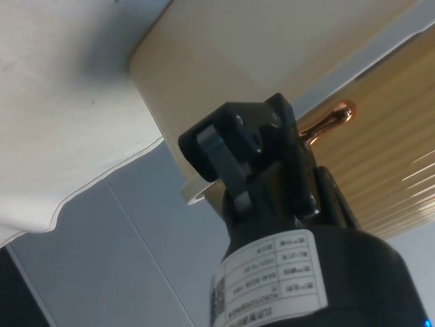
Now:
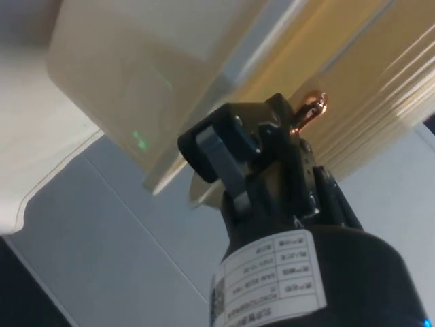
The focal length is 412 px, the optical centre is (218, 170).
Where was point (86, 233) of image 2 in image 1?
[82, 237]
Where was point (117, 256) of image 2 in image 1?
[109, 265]
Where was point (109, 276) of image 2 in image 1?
[97, 283]
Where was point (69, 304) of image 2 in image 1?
[52, 307]
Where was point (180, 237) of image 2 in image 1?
[175, 254]
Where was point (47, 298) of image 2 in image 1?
[30, 297]
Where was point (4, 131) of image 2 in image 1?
[81, 142]
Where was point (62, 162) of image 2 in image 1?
[105, 173]
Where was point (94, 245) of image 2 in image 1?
[87, 251]
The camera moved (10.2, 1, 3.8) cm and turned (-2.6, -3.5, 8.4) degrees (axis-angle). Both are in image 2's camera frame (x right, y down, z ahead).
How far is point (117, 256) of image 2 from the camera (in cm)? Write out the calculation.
Match in image 1: (109, 265)
Lens distortion: small
Corrected for the turn = (109, 265) rotated by (2.6, 3.5, -8.4) degrees = (150, 257)
Parallax in x = 150 - 117 = 33 px
Pixels from centre = 150 - 218 = -68 px
Depth = (focal length * move right - pixels from centre * move ahead) / parallax = (412 * 10.2 - (-68) * 3.8) / 33 = (4202.4 - (-258.4)) / 33 = 4460.8 / 33 = 135.2 cm
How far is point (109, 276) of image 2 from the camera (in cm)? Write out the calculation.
Match in image 1: (97, 283)
Lens distortion: small
Corrected for the turn = (97, 283) rotated by (2.6, 3.5, -8.4) degrees = (141, 276)
Parallax in x = 141 - 109 = 32 px
Pixels from centre = 141 - 218 = -77 px
Depth = (focal length * move right - pixels from centre * move ahead) / parallax = (412 * 10.2 - (-77) * 3.8) / 32 = (4202.4 - (-292.6)) / 32 = 4495 / 32 = 140.5 cm
